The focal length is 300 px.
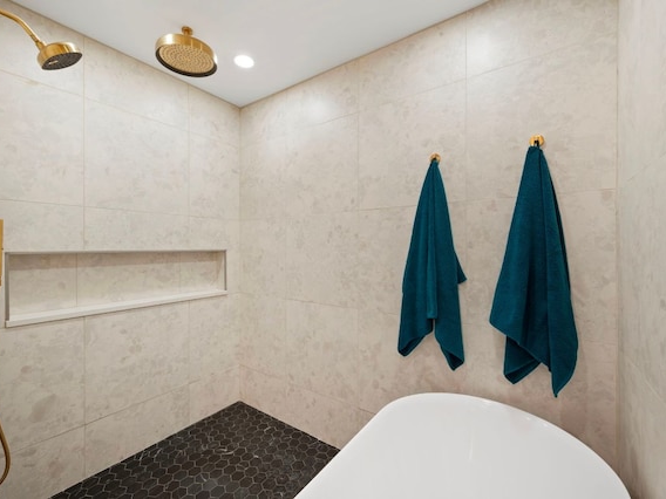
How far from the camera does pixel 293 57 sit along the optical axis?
1768 mm

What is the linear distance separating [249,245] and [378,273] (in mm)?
1109

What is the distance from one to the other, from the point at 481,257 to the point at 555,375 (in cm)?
53

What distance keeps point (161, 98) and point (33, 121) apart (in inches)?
27.5

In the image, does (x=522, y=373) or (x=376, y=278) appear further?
(x=376, y=278)

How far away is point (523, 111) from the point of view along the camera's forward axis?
4.35 feet

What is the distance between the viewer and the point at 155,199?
1.84m

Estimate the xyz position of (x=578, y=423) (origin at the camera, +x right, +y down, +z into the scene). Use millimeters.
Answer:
(988, 703, 1250)

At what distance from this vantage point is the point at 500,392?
4.55 ft

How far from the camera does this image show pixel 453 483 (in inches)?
47.9

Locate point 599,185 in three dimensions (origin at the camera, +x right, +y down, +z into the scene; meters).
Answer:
(1.03, -0.25, 1.21)

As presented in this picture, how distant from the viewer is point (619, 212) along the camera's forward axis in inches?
45.2

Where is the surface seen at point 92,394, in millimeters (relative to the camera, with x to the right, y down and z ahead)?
(-1306, 783, 1575)

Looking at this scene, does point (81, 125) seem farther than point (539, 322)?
Yes

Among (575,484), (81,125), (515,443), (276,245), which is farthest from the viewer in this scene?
(276,245)

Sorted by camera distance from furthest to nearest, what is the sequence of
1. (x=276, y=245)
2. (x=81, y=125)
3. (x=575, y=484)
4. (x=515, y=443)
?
(x=276, y=245)
(x=81, y=125)
(x=515, y=443)
(x=575, y=484)

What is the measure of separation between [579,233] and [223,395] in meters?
2.39

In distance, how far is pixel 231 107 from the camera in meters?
2.32

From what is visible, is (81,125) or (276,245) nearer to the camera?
(81,125)

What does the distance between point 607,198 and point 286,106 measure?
6.05ft

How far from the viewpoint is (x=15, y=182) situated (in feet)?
4.35

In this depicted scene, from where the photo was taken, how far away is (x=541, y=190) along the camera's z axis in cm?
123

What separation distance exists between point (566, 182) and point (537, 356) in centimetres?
71
